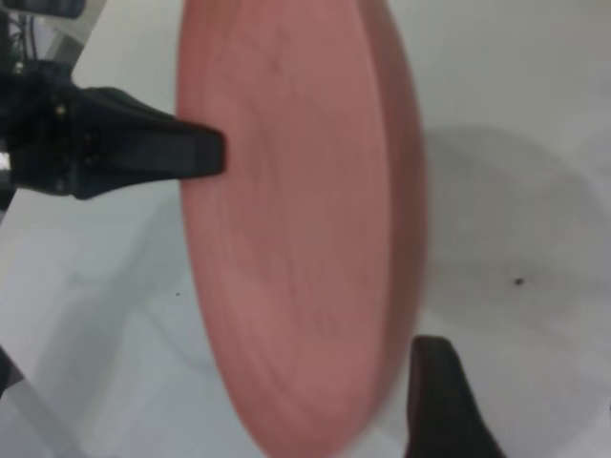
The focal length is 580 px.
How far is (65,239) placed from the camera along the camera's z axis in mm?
676

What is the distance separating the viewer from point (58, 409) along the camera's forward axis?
567 mm

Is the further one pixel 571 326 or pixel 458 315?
pixel 458 315

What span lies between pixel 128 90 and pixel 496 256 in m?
0.519

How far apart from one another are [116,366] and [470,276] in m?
0.341

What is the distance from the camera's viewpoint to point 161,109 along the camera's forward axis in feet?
2.074

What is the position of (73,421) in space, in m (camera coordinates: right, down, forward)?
(-0.210, 0.175, 0.545)

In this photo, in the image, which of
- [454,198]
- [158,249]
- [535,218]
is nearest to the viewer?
[535,218]

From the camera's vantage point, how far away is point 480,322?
323 millimetres

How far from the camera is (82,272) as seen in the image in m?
0.626

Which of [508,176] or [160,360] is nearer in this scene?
[508,176]

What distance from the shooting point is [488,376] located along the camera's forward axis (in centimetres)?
31.1

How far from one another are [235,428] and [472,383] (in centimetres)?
17.8

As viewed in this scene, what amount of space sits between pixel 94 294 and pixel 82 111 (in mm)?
350

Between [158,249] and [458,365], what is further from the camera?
[158,249]

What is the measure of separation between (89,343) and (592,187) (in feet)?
1.522

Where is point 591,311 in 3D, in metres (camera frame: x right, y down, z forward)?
(0.144, 0.038, 0.289)

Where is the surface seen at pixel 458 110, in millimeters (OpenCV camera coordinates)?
(103, -81, 381)

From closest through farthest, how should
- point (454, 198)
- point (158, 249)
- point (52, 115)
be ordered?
point (52, 115) < point (454, 198) < point (158, 249)

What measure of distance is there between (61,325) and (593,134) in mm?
529

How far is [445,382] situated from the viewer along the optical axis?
10.4 cm

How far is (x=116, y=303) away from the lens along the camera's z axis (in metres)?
0.564

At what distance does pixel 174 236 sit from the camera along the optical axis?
53.9 centimetres
